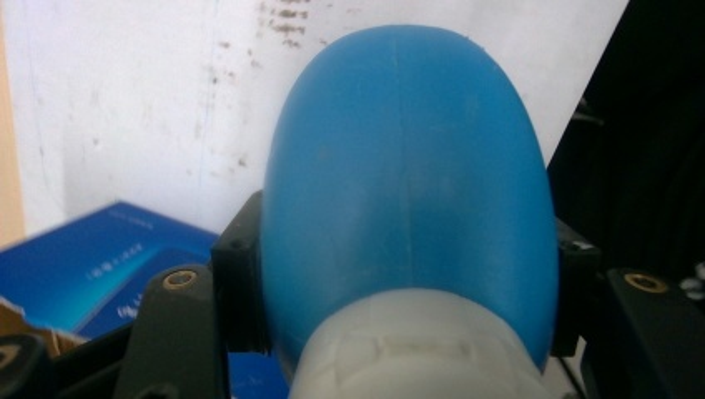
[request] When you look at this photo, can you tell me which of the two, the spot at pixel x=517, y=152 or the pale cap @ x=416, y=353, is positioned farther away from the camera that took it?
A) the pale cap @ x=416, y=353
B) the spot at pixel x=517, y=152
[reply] B
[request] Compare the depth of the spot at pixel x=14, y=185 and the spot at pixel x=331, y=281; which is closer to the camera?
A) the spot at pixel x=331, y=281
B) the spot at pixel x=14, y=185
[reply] A
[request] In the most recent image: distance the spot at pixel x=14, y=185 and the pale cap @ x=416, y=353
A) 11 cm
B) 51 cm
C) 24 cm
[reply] B
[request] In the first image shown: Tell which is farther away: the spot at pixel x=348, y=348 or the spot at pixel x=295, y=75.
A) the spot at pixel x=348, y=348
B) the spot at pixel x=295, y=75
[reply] B
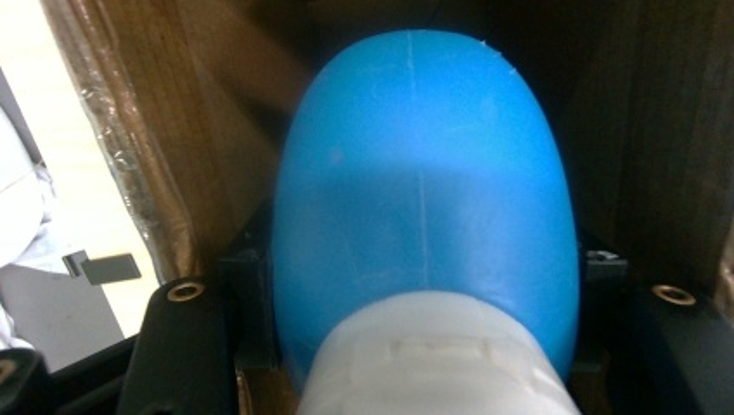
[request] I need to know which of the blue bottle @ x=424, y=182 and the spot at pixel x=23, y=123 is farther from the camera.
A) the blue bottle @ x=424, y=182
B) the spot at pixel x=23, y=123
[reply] B
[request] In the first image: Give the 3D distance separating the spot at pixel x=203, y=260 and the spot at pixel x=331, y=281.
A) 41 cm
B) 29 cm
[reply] B
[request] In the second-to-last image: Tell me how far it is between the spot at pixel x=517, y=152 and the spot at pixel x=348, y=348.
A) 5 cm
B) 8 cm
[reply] A
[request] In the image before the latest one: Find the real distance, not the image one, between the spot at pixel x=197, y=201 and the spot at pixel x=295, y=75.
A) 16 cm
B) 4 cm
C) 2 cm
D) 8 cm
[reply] A
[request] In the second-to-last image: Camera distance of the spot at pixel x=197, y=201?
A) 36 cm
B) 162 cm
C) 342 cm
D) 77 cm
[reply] A
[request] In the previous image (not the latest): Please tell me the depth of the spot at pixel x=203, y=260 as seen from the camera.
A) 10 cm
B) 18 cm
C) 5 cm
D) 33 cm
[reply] D
